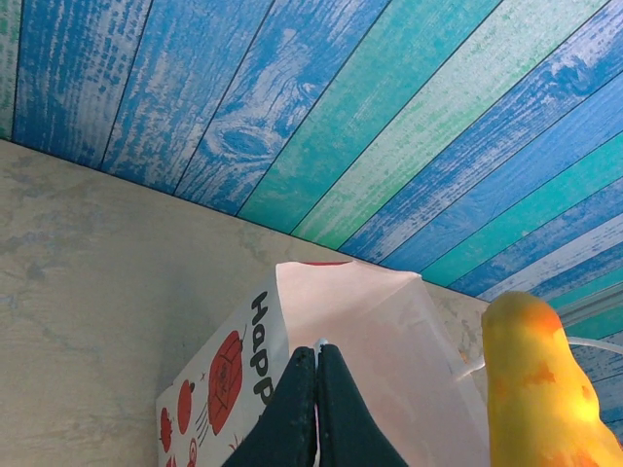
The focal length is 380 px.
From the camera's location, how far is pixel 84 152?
0.464 meters

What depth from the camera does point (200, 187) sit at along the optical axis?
52.5 centimetres

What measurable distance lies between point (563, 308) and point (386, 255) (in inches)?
21.79

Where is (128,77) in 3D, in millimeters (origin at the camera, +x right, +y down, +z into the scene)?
(-195, -166, 398)

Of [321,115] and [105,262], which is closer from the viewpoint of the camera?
[105,262]

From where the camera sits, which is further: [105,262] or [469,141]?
[469,141]

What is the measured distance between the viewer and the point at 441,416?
0.771 feet

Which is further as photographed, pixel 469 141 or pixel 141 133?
pixel 469 141

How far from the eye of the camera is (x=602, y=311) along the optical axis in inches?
34.19

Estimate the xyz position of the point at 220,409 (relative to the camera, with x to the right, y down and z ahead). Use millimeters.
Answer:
(-53, 100, 216)

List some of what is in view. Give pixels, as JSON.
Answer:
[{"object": "fake bread", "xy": [535, 389]}]

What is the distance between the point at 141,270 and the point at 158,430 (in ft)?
0.554

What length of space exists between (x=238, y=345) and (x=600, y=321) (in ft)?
3.217

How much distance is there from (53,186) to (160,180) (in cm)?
12.4

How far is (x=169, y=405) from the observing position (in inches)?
12.22

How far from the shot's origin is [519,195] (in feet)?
1.956

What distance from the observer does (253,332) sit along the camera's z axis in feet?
0.646

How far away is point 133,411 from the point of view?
0.347m
